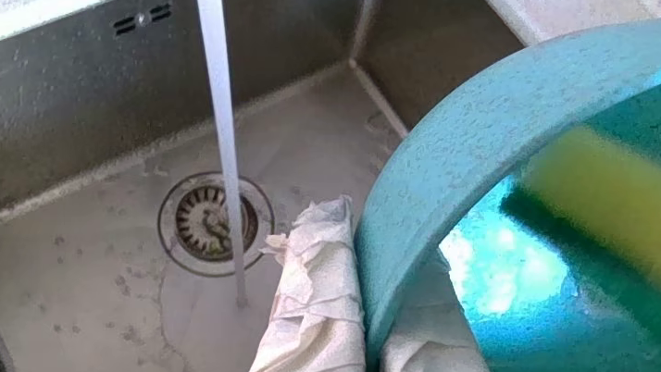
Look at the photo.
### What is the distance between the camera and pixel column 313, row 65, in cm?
It's 69.0 cm away.

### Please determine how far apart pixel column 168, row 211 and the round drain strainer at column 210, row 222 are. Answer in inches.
Around 1.8 in, point to point.

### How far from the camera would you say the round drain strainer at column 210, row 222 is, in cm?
The depth is 61.4 cm.

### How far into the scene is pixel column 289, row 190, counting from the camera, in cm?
Approximately 64.2 cm.

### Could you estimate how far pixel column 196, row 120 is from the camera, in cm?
Maybe 64.3 cm.

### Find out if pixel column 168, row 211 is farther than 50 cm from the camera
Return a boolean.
True

